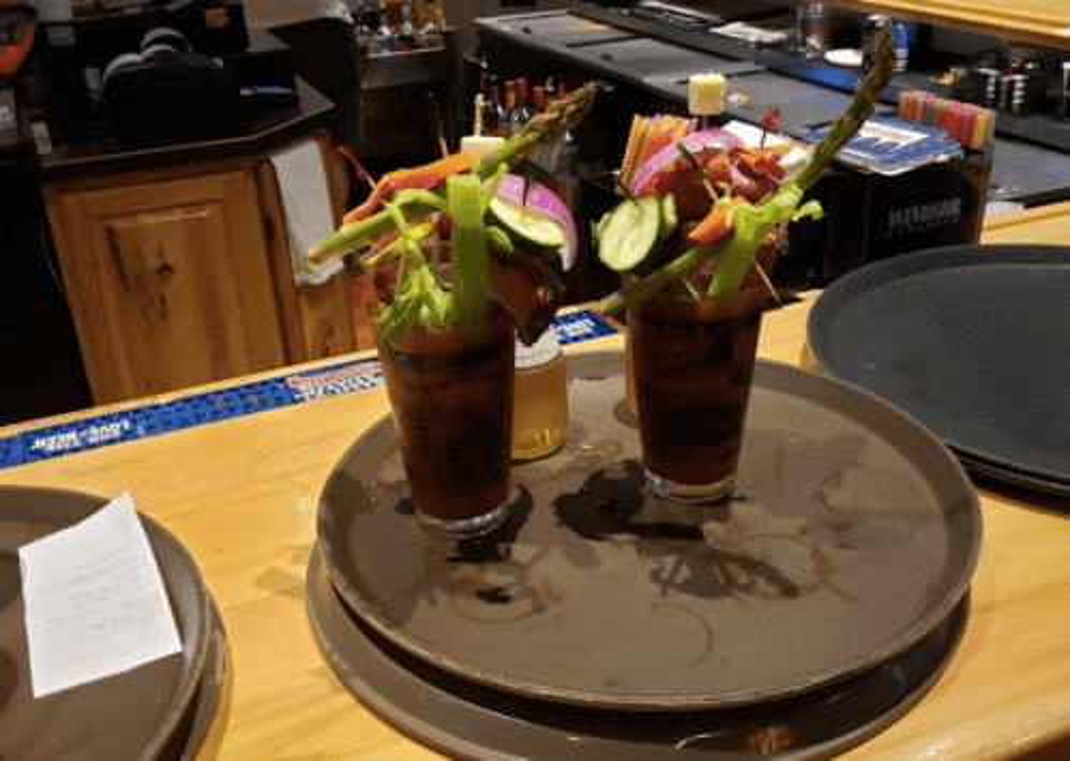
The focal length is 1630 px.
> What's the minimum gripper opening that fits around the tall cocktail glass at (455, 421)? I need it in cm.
approximately 7 cm
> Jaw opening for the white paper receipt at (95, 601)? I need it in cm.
approximately 9 cm
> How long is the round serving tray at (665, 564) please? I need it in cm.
approximately 40 cm
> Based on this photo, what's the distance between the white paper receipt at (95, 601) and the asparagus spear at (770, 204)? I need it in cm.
approximately 47 cm
